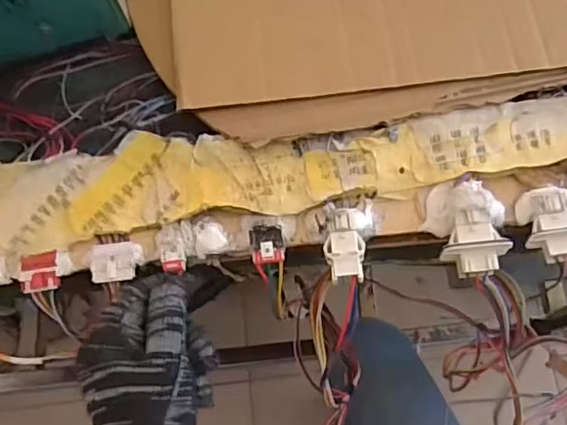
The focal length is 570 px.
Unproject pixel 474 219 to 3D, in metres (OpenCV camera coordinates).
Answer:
(0.123, 0.005, 0.356)

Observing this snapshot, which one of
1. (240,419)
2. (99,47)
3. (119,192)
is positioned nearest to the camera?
(119,192)

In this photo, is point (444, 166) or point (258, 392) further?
point (258, 392)

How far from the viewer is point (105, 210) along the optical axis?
39.5cm

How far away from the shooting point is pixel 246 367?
1.098 metres

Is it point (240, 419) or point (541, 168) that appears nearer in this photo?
point (541, 168)

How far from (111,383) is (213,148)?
0.168 meters

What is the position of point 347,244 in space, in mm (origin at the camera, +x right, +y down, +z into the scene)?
(41, 21, 357)

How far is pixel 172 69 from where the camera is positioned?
432mm

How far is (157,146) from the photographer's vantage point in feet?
1.331

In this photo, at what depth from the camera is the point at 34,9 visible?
427mm

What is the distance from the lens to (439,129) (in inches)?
15.50

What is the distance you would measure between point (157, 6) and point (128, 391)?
293mm

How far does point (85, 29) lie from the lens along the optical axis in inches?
17.91

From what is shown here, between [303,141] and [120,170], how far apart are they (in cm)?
12.8

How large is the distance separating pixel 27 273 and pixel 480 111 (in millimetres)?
324

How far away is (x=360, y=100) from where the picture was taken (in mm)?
401

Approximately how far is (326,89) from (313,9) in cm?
7.3

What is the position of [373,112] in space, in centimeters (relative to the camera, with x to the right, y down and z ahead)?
(6.3, -6.8, 39.4)

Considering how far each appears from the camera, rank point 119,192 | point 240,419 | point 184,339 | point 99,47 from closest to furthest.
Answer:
point 184,339 < point 119,192 < point 99,47 < point 240,419

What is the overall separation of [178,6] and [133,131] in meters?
0.111

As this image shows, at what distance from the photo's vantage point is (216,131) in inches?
16.08

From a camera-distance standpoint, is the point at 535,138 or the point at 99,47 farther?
the point at 99,47
